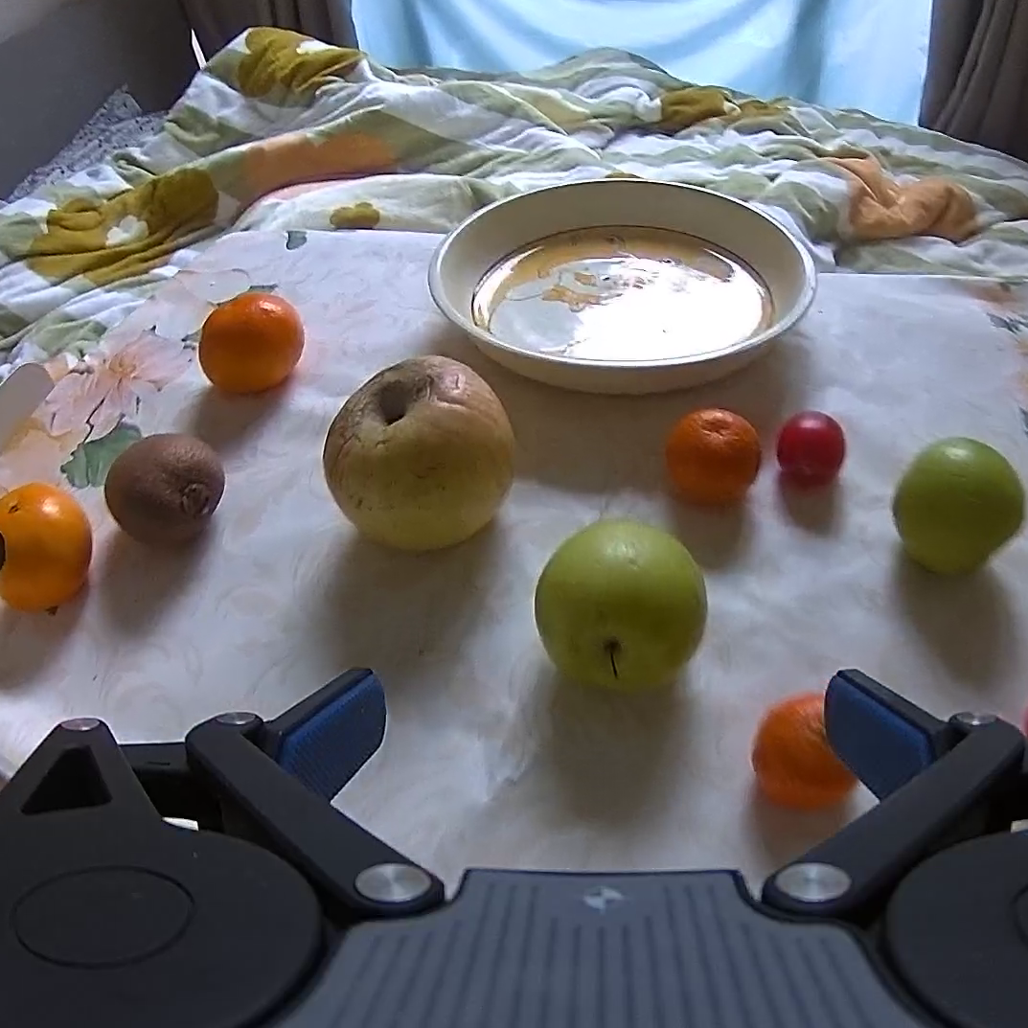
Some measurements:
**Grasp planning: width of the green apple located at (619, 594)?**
52 mm.

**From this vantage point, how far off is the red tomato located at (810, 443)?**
278 mm.

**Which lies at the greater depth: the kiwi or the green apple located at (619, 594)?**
The kiwi.

